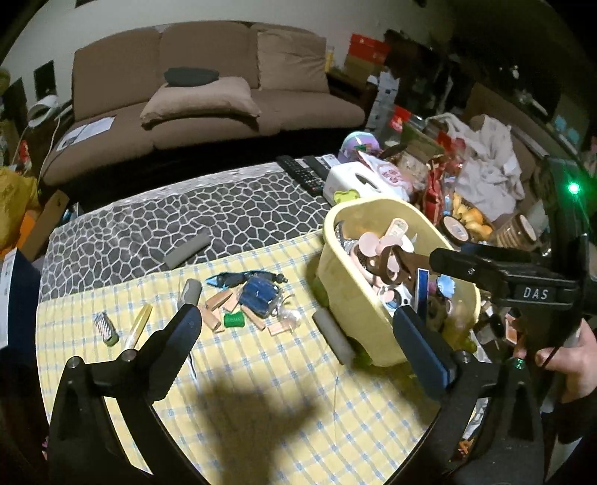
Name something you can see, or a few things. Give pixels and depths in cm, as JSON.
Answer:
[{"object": "yellow tub", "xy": [348, 294], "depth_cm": 29.5}, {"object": "pink hand fan", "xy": [368, 244], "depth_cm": 30.9}, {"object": "brown sofa", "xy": [205, 53], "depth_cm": 98.9}, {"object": "blue pouch", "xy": [259, 294], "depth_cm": 33.3}, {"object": "yellow pen", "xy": [138, 325], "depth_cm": 28.4}, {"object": "yellow checked cloth", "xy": [261, 376], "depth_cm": 29.3}]

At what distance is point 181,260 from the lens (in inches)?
14.97

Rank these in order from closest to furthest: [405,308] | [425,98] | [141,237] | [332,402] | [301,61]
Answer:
[405,308], [332,402], [141,237], [301,61], [425,98]

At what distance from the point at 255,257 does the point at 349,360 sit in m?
0.25

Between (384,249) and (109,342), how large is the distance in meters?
0.45

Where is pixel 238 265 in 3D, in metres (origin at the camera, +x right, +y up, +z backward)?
(-0.106, -0.046, -0.410)

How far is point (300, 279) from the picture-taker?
0.42m

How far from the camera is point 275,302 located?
1.125 ft

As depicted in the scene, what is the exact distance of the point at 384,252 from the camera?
297 millimetres

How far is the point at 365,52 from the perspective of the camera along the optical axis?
149.6 cm

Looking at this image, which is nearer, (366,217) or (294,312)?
(294,312)

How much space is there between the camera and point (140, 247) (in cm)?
38.8

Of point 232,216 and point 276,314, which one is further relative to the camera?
point 232,216

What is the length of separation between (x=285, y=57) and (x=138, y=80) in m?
0.95

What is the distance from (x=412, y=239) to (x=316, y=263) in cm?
18.8

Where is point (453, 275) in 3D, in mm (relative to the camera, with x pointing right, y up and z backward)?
(113, -25, -136)

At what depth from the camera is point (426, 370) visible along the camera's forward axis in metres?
0.07

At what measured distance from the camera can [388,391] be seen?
0.30m
